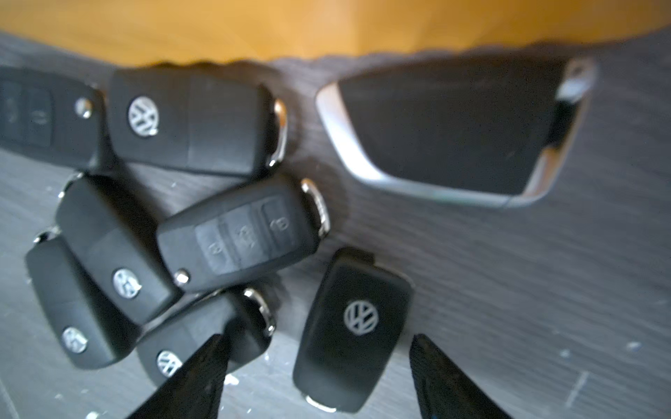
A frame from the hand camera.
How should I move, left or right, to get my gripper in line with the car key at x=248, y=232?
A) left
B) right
A
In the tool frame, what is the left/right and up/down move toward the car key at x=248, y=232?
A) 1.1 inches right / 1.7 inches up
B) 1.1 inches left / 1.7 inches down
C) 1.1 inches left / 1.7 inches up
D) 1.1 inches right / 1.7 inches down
C
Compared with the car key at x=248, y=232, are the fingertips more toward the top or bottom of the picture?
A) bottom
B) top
A
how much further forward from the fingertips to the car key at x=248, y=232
0.4 inches.
